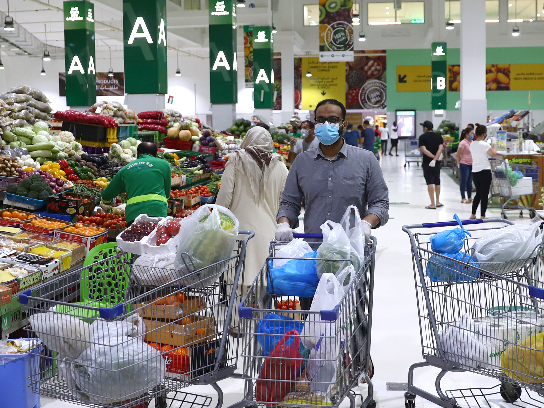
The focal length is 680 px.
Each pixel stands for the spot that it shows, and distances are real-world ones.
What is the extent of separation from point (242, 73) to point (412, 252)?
98.1ft

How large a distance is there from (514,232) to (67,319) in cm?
215

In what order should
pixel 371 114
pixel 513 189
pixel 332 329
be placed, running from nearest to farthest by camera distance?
pixel 332 329 < pixel 513 189 < pixel 371 114

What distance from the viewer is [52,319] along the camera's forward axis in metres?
3.04

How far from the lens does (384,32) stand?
1265 inches

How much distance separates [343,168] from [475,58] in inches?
444

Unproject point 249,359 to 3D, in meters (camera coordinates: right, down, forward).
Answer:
(-0.10, 0.69, 3.03)

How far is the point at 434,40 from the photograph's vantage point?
2383 cm

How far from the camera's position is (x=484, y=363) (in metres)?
3.19

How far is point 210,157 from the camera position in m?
10.1

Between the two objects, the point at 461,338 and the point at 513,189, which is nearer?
the point at 461,338

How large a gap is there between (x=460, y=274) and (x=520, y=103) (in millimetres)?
31333

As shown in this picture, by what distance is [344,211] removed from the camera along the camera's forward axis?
4.13m

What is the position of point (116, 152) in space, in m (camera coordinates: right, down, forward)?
(-1.91, -0.64, 8.48)

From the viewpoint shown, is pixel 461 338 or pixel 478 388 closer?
pixel 461 338

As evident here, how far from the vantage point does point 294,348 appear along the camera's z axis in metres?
3.01

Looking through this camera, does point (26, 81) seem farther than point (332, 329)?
Yes

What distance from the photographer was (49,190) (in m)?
5.94

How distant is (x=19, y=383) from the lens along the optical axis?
3955mm

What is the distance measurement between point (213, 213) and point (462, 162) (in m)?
9.74

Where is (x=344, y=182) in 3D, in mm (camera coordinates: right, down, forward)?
(443, -132, 4092)

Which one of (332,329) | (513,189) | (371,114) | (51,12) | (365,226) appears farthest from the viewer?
(371,114)

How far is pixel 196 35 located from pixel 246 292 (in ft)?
83.6
